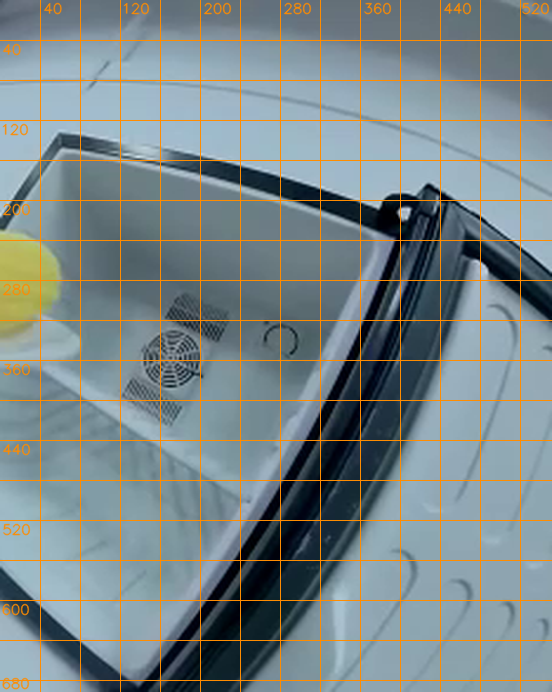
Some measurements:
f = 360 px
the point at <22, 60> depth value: 55.5 in
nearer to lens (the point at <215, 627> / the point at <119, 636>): the point at <215, 627>
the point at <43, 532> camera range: 11.8 in
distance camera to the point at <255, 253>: 15.7 in
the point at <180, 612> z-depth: 9.0 in
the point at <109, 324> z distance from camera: 19.7 in
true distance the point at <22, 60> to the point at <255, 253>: 91.6 in
